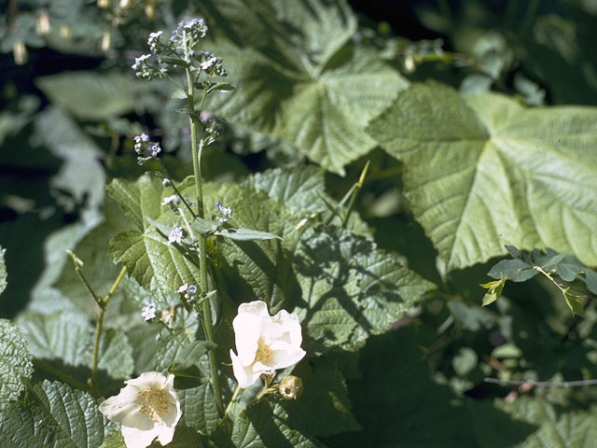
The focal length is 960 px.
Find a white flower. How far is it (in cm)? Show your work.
Pixel: (264, 342)
Endpoints: (241, 386), (282, 310)
Span in the image = sqrt((282 - 241)**2 + (386 - 310)**2) = 86 px
Actual span ~ 4.5 cm
Distance = focal length * actual span / span in the image = 960 * 4.5 / 86 = 50.2 cm
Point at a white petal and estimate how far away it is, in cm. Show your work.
Pixel: (247, 335)
Endpoints: (242, 305), (246, 365)
Span in the image = sqrt((246 - 242)**2 + (365 - 305)**2) = 60 px
Actual span ~ 3.0 cm
Distance = focal length * actual span / span in the image = 960 * 3.0 / 60 = 48.0 cm
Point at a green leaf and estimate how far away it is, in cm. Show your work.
Pixel: (148, 240)
Endpoints: (127, 182), (171, 291)
Span in the image = sqrt((171 - 127)**2 + (291 - 182)**2) = 118 px
Actual span ~ 6.6 cm
Distance = focal length * actual span / span in the image = 960 * 6.6 / 118 = 53.7 cm
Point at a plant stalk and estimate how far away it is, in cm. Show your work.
Pixel: (202, 248)
Endpoints: (188, 69), (219, 413)
Span in the image = sqrt((219 - 188)**2 + (413 - 69)**2) = 345 px
Actual span ~ 18.1 cm
Distance = focal length * actual span / span in the image = 960 * 18.1 / 345 = 50.4 cm
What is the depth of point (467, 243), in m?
0.643
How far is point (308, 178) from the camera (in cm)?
63.5
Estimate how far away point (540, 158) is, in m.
0.709
